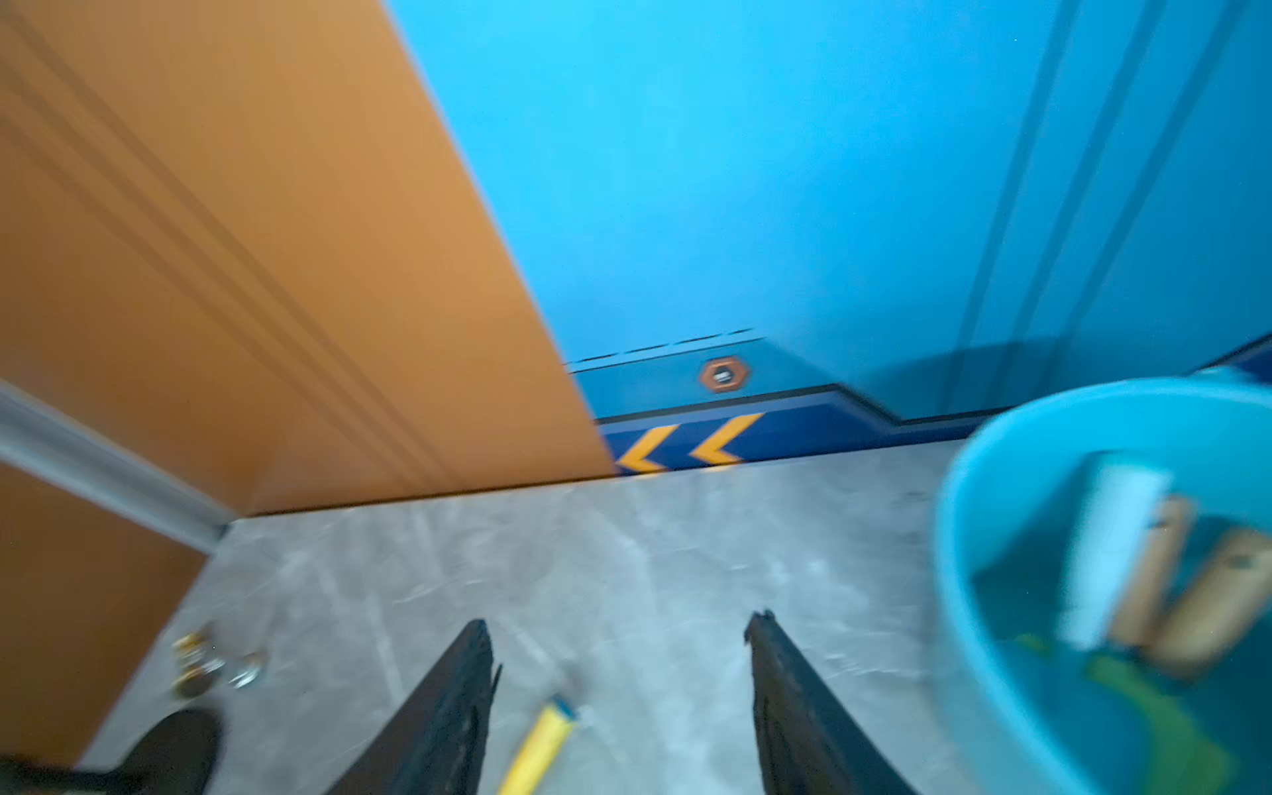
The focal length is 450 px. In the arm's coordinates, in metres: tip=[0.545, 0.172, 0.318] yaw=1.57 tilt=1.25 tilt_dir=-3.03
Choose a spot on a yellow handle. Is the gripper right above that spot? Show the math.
Yellow handle: pixel (554, 724)
Spot straight below the gripper: (756, 788)
Offset right in the picture ≈ -0.136 m
Offset up in the picture ≈ 0.032 m
Picture right, in the arm's axes = (cos(yaw), sin(yaw)) = (cos(1.57), sin(1.57)) = (0.001, 1.000)
Picture up, in the arm's axes = (-sin(yaw), cos(yaw)) = (-1.000, 0.001)
Move = offset right × picture right + offset up × picture up = -0.136 × (0.001, 1.000) + 0.032 × (-1.000, 0.001) = (-0.032, -0.136) m
New position = tip + move = (0.545, 0.172) + (-0.032, -0.136) = (0.513, 0.036) m
Distance to move = √((-0.032)² + (-0.136)²) = 0.140 m
Lined up (within 0.02 m)? 0.140 ≥ 0.02, so no
